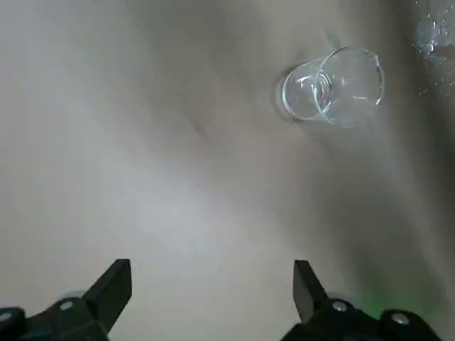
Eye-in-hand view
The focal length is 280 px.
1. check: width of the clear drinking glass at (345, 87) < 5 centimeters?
Nope.
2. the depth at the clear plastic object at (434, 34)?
45.8 centimeters.
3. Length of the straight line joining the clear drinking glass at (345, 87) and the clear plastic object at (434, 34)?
17.9 centimeters.
